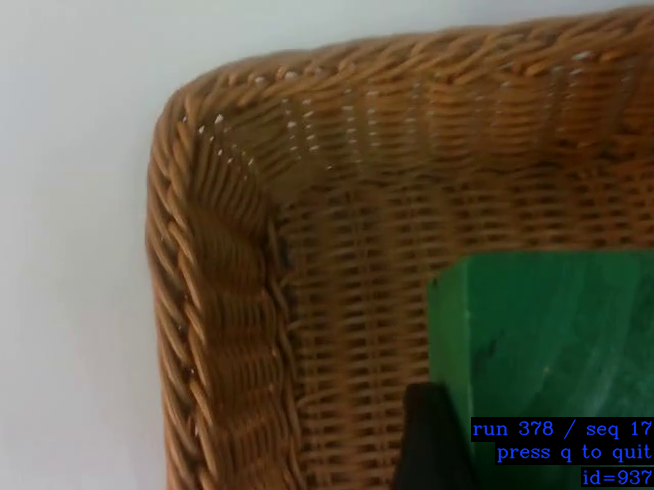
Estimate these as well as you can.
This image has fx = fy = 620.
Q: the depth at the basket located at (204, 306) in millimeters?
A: ~189 millimetres
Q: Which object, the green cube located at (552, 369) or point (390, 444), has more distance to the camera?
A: point (390, 444)
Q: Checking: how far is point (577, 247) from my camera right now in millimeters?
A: ~244 millimetres
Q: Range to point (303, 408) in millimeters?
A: ~230 millimetres
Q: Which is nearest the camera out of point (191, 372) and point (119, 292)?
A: point (191, 372)
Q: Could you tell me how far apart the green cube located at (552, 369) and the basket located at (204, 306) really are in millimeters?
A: ~123 millimetres
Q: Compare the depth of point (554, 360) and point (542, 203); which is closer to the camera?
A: point (554, 360)
